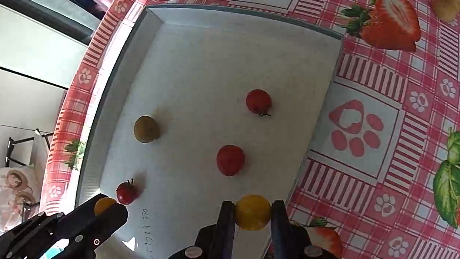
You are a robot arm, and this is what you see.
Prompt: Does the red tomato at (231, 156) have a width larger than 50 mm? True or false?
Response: false

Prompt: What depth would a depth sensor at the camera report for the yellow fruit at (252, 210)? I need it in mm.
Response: about 110 mm

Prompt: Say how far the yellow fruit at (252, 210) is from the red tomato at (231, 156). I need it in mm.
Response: about 68 mm

